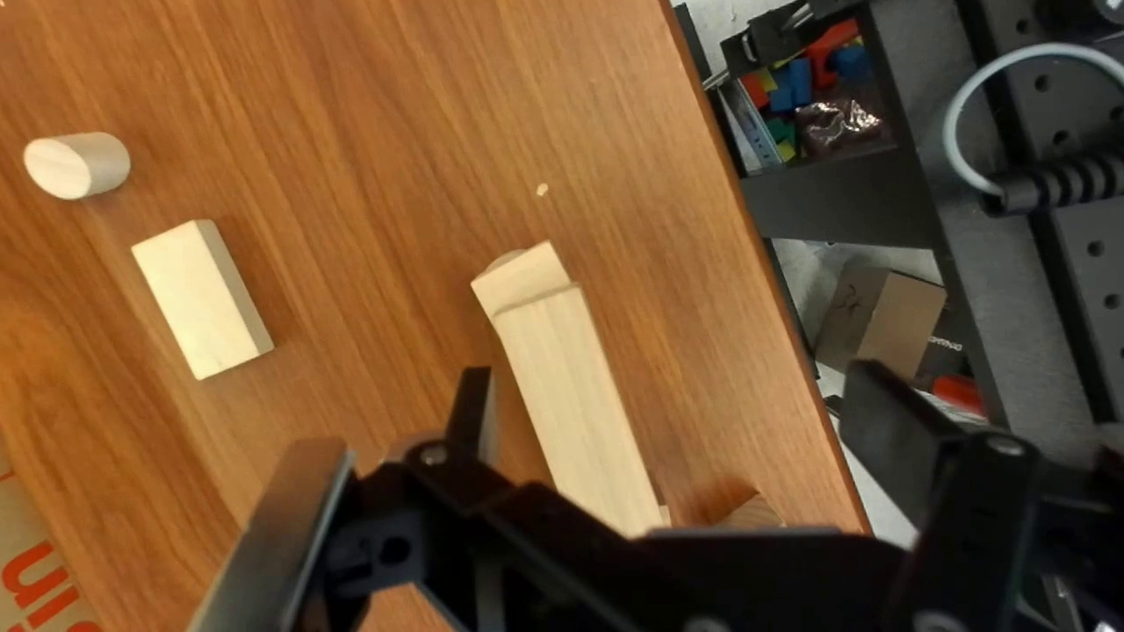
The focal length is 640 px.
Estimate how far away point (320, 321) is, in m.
0.278
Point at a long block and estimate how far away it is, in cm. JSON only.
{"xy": [579, 412], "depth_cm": 20.9}
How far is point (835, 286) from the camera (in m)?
1.083
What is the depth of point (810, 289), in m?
1.086
